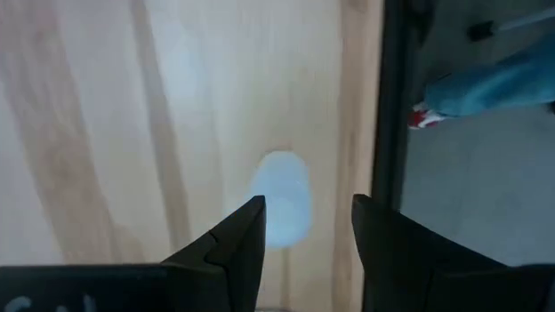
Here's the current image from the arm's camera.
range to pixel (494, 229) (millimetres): 973
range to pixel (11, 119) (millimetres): 189
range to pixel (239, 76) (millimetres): 173
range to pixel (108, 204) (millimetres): 205
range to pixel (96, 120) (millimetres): 186
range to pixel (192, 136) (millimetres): 186
